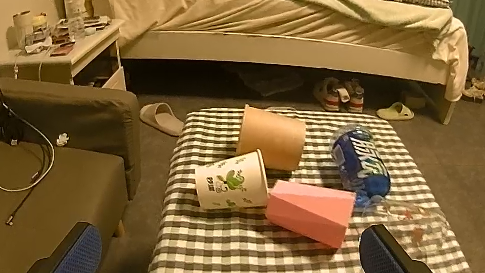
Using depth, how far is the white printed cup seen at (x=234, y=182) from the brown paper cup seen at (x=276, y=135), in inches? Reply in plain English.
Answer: The brown paper cup seen at (x=276, y=135) lies at a distance from the white printed cup seen at (x=234, y=182) of about 3.7 inches.
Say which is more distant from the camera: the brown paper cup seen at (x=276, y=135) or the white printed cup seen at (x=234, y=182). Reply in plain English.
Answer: Seen from the camera, of the brown paper cup seen at (x=276, y=135) and the white printed cup seen at (x=234, y=182) the further one is the brown paper cup.
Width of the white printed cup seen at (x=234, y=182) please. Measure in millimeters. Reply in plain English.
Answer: The white printed cup seen at (x=234, y=182) is approximately 56 millimeters in width.
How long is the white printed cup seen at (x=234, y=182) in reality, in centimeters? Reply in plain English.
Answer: The true length of the white printed cup seen at (x=234, y=182), not its pixel size, is 8.0 centimeters.
